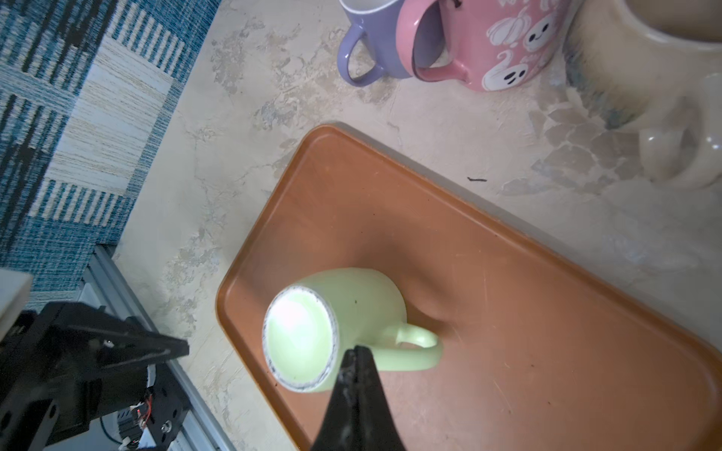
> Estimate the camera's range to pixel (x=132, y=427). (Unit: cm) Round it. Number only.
38
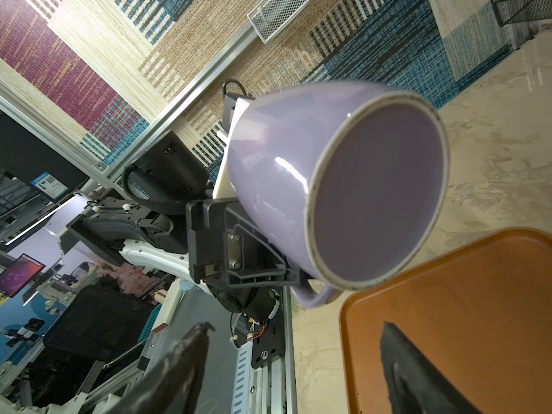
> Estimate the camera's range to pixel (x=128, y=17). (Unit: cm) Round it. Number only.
51
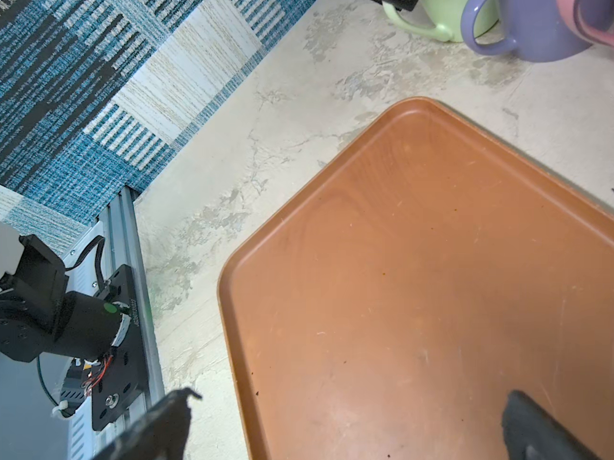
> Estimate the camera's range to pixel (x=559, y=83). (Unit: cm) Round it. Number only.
22
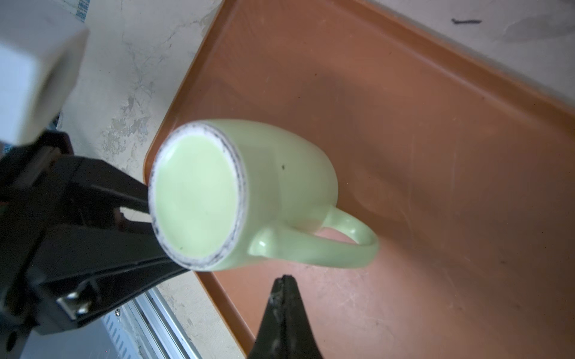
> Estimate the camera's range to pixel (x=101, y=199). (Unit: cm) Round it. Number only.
11
